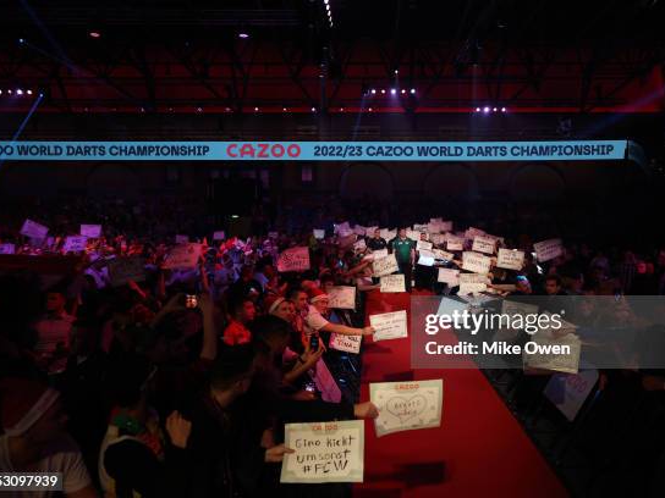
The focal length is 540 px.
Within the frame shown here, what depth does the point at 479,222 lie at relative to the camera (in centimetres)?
2308

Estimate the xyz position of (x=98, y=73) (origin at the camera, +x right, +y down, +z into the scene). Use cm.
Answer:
(-869, -652, 2029)

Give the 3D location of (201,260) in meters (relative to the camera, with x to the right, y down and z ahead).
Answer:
(-2.17, 0.19, 8.98)

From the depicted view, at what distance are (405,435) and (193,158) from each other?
7.81 metres

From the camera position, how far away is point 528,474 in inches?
182

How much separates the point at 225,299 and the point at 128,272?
1733mm

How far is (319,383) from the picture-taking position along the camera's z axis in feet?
15.3

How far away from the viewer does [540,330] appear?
5.54 metres

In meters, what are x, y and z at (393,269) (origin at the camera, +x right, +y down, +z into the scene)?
(1.04, 0.35, 9.30)

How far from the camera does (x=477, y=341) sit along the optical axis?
8.42m

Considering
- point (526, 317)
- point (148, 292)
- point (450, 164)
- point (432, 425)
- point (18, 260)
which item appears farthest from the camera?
point (450, 164)

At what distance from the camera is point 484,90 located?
23991mm

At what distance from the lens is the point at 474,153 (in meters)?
11.2

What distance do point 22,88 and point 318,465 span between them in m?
23.0

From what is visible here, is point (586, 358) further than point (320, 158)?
No

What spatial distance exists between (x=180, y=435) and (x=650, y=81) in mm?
25555

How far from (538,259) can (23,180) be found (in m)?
25.3

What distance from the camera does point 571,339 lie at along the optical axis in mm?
4360

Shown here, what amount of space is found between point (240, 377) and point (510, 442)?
3.59m

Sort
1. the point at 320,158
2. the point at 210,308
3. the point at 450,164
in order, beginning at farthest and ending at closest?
the point at 450,164 > the point at 320,158 > the point at 210,308

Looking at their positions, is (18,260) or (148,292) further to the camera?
(18,260)

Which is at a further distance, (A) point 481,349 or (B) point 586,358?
(A) point 481,349

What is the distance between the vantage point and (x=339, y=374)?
22.1ft
